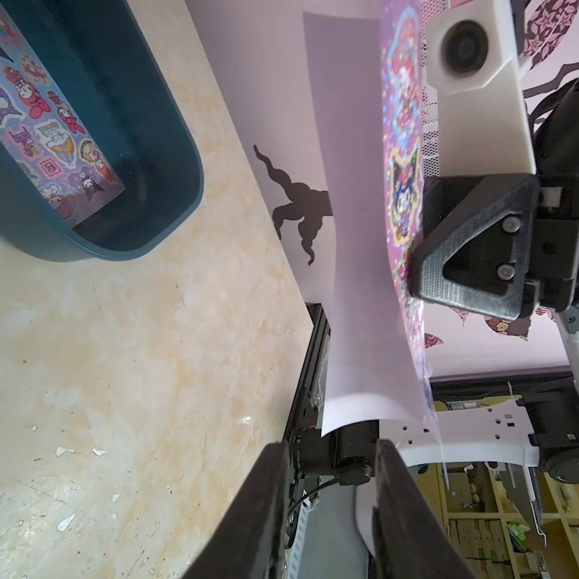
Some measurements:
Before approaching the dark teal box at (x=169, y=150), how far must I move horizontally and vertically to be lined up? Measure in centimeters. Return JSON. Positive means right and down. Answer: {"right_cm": -14.5, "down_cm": -5.1}
